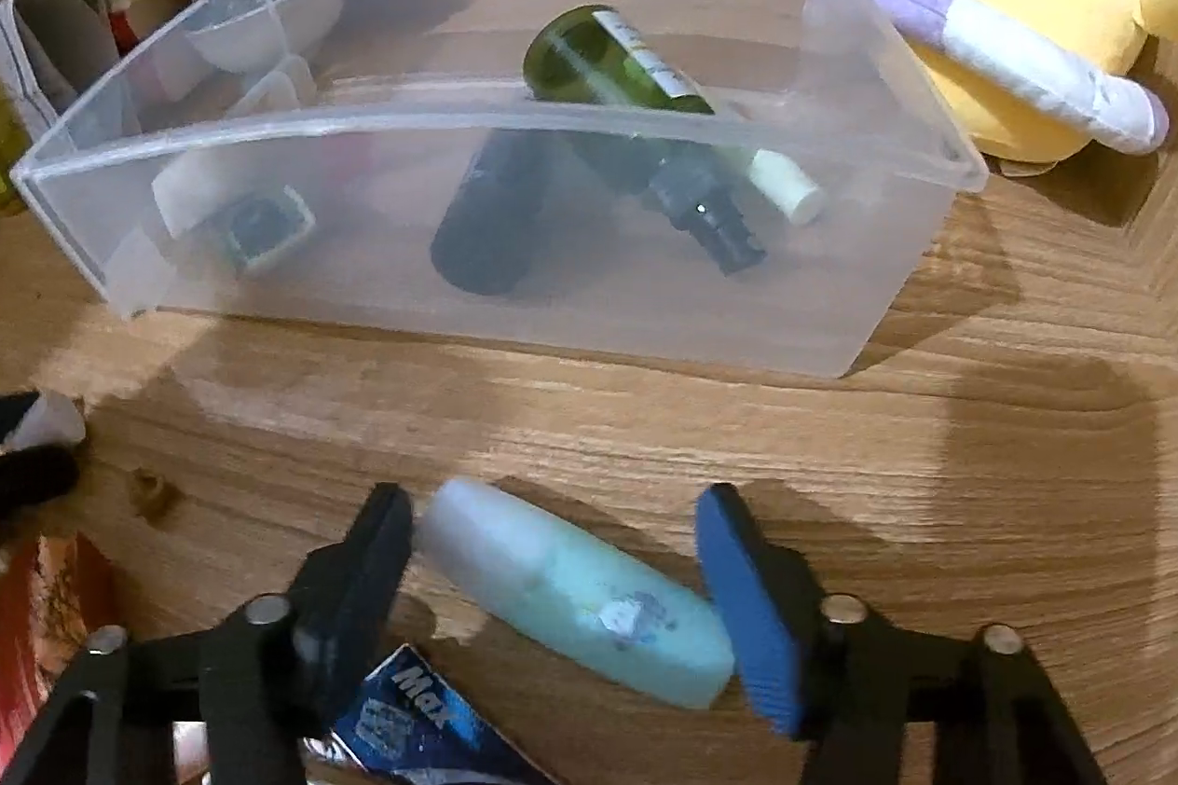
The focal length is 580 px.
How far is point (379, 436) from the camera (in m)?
0.14
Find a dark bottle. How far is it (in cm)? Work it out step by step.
Location: (485, 241)
Opposite edges: (455, 195), (539, 223)
Apparent span = √((539 - 455)² + (223 - 195)²) = 89 px
True span ≈ 1.8 cm
Distance = focal length × true span / apparent span = 580 × 1.8 / 89 = 11.7 cm
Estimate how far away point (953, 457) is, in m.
0.12
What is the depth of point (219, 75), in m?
0.20
